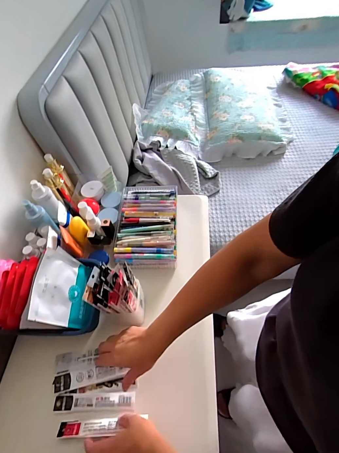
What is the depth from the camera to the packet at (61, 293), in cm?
49.9
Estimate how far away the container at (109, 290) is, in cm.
53.2
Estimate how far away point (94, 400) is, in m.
0.494
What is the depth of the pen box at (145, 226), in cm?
70.3
